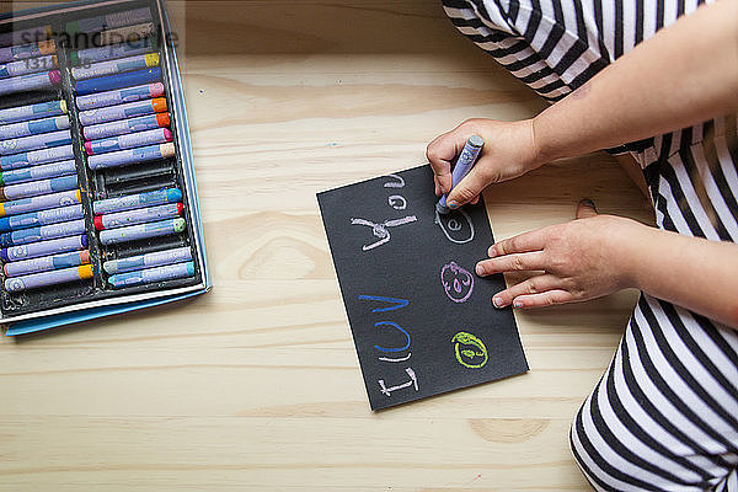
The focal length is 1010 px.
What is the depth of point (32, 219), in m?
0.781
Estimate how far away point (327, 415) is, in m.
0.801
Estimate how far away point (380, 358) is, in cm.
79.9
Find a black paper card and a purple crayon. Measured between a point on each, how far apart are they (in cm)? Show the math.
Black paper card: pixel (418, 289), depth ≈ 80.5 cm
Purple crayon: pixel (119, 96), depth ≈ 78.5 cm
Difference in the image plane ≈ 27.9 cm
Depth difference = 80.5 − 78.5 = 2.0 cm
Total distance = √(difference in the image plane² + depth difference²) = √(27.9² + 2.0²) = 28.0 cm
